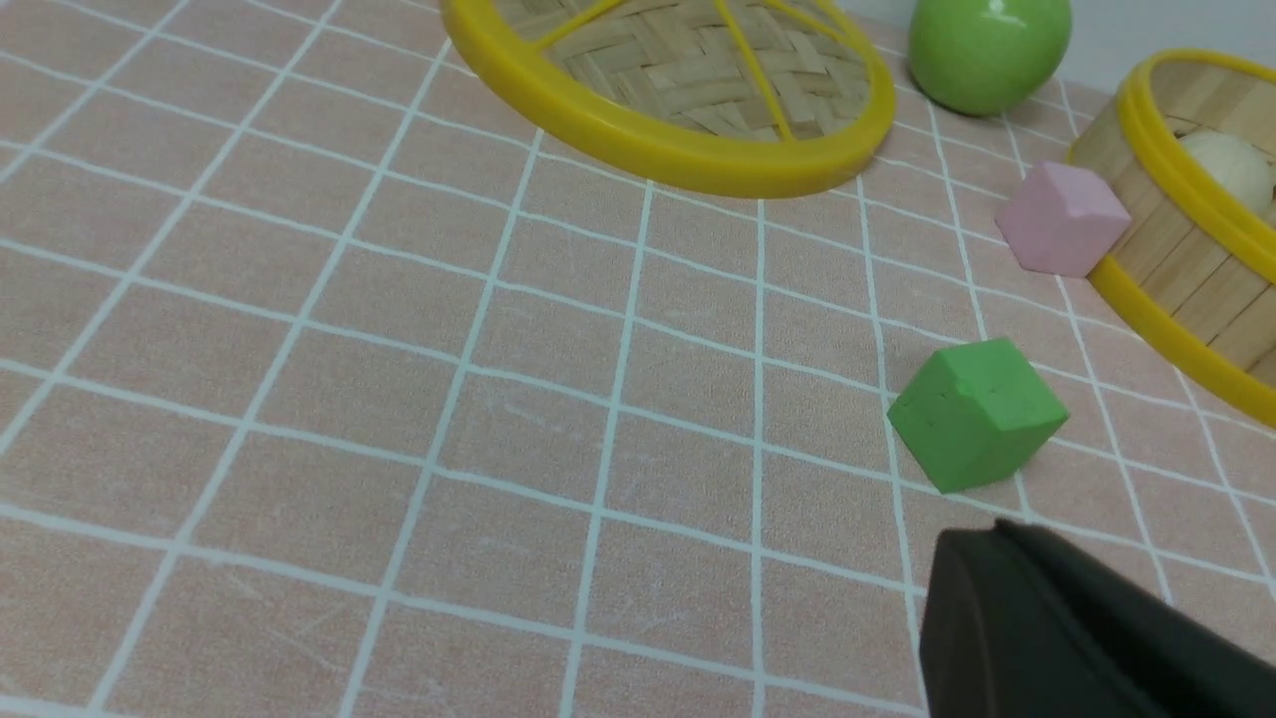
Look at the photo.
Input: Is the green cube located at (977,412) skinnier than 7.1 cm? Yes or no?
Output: yes
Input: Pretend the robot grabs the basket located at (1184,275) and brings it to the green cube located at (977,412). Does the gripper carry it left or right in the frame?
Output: left
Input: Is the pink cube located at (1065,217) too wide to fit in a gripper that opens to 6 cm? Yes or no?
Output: no
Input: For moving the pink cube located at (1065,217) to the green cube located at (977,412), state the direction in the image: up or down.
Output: down
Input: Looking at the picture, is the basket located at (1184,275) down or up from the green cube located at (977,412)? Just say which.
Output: up
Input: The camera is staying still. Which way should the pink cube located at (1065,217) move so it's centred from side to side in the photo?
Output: left
